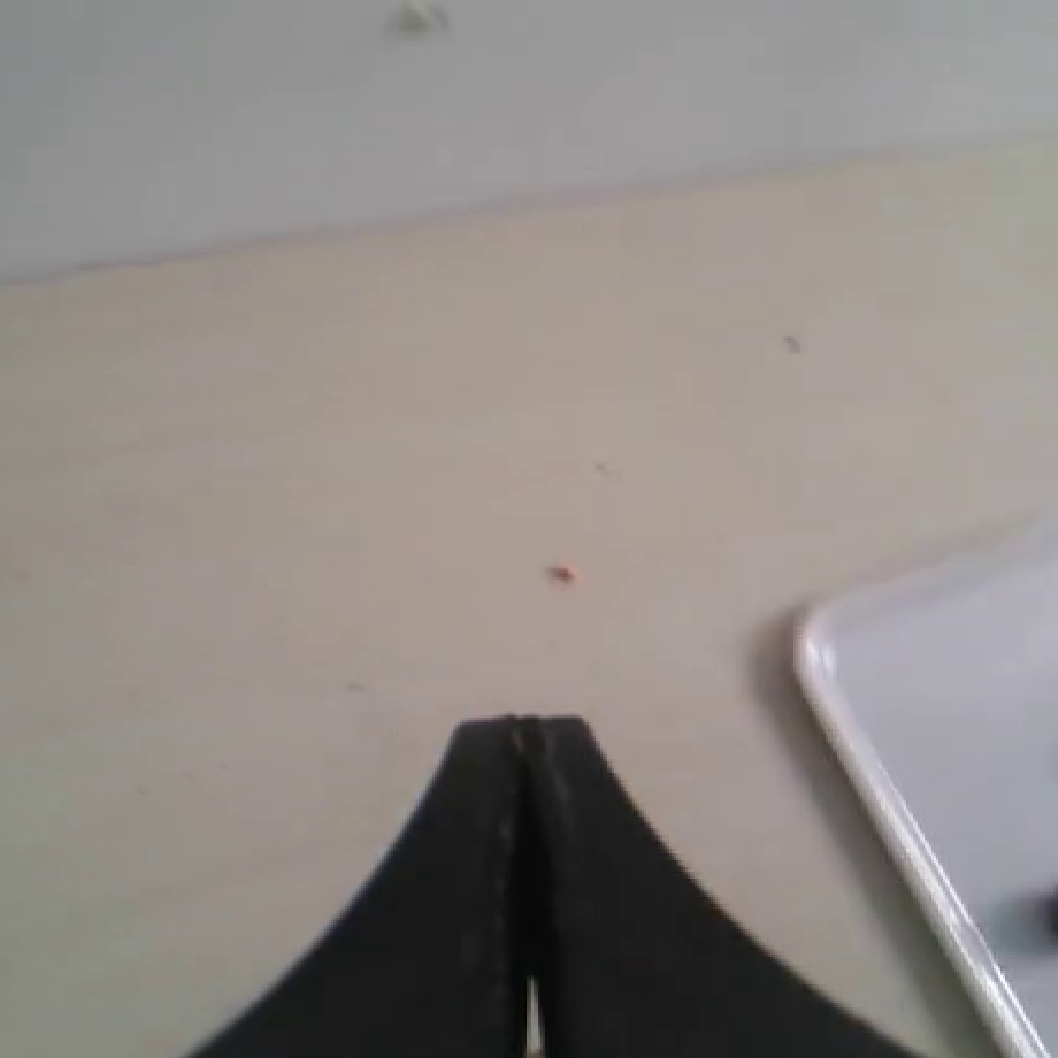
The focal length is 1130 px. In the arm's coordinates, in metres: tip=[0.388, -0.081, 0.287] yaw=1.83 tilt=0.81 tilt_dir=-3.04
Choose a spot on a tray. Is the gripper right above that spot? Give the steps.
Tray: at (980, 684)
Spot straight below the gripper: (363, 967)
Gap right in the image ≈ 0.249 m
Gap up in the image ≈ 0.111 m
Image right, in the arm's axes = (cos(yaw), sin(yaw)) = (cos(1.83), sin(1.83)) = (-0.256, 0.967)
Image up, in the arm's axes = (-sin(yaw), cos(yaw)) = (-0.967, -0.256)
Move = gap right × image right + gap up × image up = 0.249 × (-0.256, 0.967) + 0.111 × (-0.967, -0.256) = (-0.171, 0.212) m
Target = tip + move = (0.388, -0.081) + (-0.171, 0.212) = (0.217, 0.131) m
Length of the move = √((-0.171)² + 0.212²) = 0.272 m
Lined up (within 0.02 m)? 0.272 ≥ 0.02, so no
